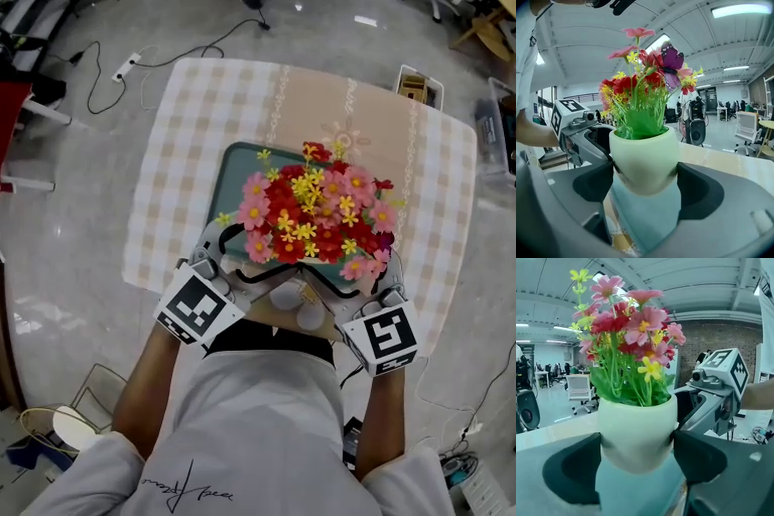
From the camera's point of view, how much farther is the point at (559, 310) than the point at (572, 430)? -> 167 cm
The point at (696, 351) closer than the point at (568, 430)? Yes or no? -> No
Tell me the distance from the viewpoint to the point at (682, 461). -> 7 cm
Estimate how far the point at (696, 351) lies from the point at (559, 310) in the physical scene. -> 455 cm
